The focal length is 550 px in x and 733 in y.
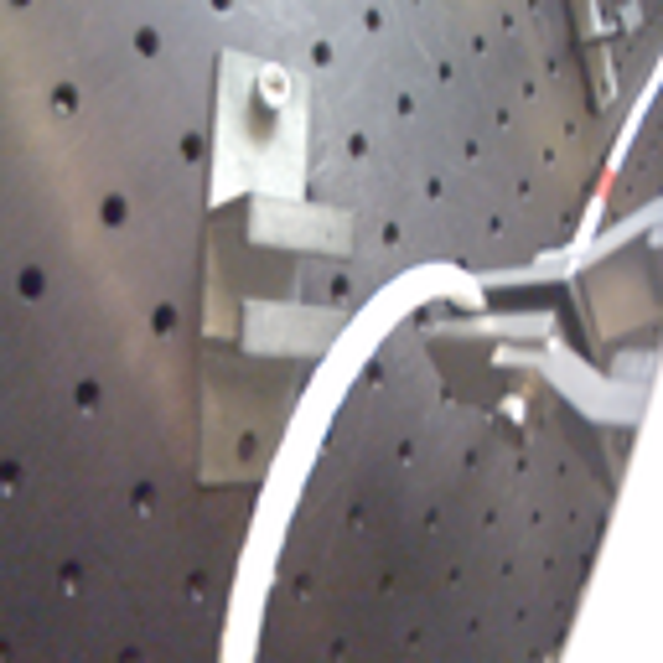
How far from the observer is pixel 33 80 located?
4.38 inches

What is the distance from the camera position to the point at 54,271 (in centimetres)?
11.7

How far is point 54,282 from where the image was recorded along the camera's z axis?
117 millimetres

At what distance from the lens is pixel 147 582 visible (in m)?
0.13

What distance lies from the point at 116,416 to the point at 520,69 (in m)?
0.19

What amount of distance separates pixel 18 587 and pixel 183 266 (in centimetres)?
7.4

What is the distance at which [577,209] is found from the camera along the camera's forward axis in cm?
24.3

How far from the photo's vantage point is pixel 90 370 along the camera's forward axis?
122 millimetres

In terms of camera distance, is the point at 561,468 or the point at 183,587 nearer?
the point at 183,587

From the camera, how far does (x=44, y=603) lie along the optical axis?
11.5 cm

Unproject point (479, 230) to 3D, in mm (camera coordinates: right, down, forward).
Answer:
(54, -30, 200)

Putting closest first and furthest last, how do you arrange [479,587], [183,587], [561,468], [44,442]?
[44,442]
[183,587]
[479,587]
[561,468]

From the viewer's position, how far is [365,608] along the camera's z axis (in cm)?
17.3

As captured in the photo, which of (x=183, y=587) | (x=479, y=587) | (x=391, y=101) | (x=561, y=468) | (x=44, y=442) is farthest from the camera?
(x=561, y=468)

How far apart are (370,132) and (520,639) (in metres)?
0.18

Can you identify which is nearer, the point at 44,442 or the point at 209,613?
the point at 44,442

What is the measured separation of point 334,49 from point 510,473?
14.3 centimetres

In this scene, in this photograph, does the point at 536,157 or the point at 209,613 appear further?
the point at 536,157

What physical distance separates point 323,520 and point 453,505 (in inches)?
2.29

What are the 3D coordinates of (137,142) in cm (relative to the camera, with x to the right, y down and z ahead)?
(-5.0, -3.6, 12.7)

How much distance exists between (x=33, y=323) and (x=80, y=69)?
0.157 ft

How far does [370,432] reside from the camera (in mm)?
172

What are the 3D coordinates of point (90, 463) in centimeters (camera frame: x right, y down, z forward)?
(-6.0, 2.3, 12.3)
